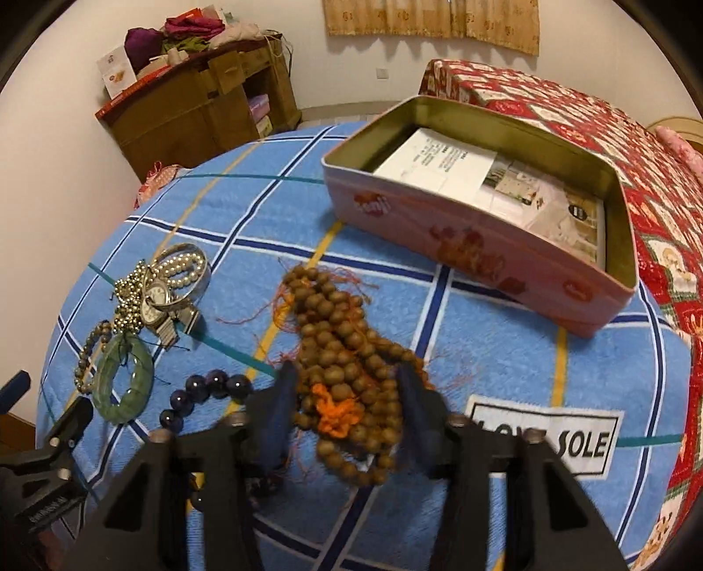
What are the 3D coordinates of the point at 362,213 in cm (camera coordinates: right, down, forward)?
(1.2, -5.4, 16.2)

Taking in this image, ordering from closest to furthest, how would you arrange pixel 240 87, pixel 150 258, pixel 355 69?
pixel 150 258 → pixel 240 87 → pixel 355 69

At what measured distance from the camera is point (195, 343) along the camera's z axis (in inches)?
5.92

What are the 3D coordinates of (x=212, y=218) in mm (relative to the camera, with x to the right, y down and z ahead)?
(-117, -73, 213)

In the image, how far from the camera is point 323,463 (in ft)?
0.348

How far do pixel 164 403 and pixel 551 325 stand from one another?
0.762 ft

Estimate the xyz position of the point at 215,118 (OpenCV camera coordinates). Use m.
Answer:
(-0.495, -0.707, 0.785)

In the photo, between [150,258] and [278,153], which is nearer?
[150,258]

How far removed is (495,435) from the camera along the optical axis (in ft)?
0.219

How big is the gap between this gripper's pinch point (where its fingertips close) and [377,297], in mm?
46

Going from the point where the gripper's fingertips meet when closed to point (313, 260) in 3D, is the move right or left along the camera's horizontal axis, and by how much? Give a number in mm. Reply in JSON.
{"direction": "left", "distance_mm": 20}

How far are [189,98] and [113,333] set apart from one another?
1.020 m

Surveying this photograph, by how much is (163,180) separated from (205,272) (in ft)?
3.434

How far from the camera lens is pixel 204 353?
0.479ft

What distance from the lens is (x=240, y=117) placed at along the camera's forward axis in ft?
3.055

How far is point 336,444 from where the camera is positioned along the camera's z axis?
0.346 feet

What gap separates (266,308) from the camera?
0.513 ft

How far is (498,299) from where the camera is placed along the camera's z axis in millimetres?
133

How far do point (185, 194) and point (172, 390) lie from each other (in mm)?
213

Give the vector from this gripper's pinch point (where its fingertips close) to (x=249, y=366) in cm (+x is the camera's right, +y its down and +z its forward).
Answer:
(-5.2, 0.0, 0.8)

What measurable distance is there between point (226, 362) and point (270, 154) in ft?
0.733

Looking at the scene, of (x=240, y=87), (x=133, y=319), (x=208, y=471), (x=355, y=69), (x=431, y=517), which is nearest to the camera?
(x=208, y=471)

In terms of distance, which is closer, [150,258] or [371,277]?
[371,277]

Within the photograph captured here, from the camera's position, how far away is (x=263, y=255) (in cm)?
18.0

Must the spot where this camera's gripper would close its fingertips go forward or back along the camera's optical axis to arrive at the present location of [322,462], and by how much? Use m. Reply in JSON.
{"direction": "back", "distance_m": 0.023}

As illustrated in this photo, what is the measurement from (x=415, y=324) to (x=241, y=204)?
17.7 cm

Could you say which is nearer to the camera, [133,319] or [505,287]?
[505,287]
